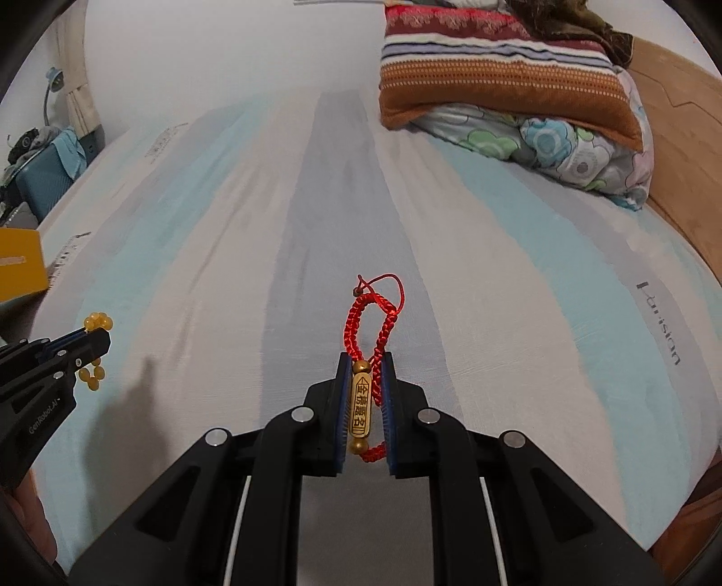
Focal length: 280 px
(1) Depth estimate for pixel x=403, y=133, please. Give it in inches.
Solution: 23.6 inches
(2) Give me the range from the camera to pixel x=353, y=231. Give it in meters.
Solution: 0.322 meters
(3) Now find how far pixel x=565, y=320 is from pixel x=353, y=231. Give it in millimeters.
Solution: 260 millimeters
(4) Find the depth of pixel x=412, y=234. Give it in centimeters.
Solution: 32.0 centimeters
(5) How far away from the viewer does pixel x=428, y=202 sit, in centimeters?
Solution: 37.9 centimeters
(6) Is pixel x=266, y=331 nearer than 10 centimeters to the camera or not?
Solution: nope
